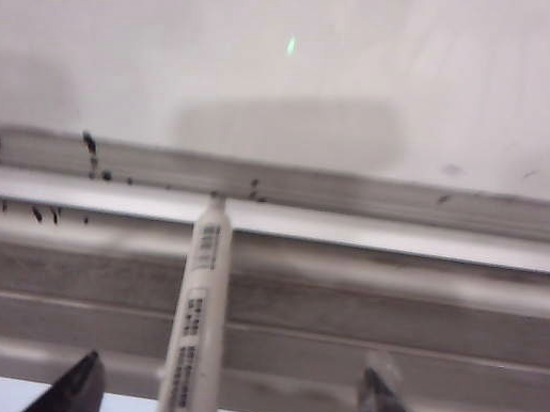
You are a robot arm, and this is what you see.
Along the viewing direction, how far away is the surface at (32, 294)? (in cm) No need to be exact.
approximately 17 centimeters

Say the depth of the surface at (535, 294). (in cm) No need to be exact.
approximately 19 centimeters

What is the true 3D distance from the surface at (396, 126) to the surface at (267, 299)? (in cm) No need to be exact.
approximately 8 centimeters

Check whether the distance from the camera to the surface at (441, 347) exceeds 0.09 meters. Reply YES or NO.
YES

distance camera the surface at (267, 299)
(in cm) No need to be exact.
approximately 18 centimeters

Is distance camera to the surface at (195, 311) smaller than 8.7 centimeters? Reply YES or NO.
NO

